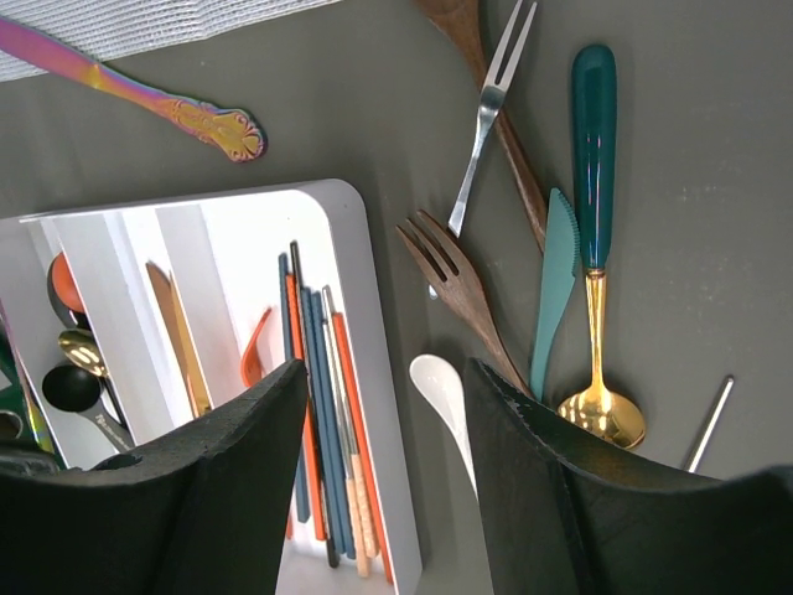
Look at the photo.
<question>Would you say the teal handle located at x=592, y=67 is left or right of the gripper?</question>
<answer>right</answer>
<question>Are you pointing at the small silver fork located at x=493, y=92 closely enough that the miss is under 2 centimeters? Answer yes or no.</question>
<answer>no</answer>
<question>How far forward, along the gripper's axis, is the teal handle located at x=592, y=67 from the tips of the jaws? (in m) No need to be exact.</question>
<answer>0.10 meters</answer>
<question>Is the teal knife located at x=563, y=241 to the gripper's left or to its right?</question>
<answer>right</answer>
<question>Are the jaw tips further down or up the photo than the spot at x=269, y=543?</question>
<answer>up</answer>
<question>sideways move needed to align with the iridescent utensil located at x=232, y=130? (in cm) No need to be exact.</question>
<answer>8 centimeters left</answer>
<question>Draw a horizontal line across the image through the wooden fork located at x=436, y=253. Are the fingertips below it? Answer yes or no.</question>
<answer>yes</answer>
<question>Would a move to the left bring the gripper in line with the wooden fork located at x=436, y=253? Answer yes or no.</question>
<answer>no</answer>
